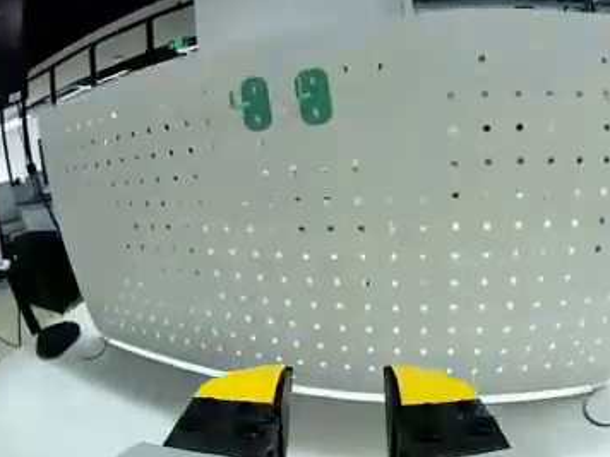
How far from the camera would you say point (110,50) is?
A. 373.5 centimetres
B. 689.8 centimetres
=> A.
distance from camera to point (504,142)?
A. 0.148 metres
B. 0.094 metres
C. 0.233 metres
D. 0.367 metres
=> C.
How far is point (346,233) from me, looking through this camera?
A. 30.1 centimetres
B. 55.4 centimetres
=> A.
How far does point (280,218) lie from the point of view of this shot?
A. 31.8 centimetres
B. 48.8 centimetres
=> A.
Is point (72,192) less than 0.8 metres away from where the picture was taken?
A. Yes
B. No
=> A.
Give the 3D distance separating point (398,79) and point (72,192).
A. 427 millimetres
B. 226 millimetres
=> A.
